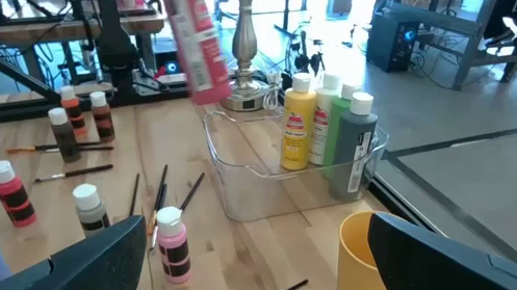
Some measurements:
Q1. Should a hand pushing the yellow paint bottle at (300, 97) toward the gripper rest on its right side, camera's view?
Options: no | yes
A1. yes

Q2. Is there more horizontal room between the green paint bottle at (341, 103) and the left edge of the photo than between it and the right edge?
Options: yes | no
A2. yes

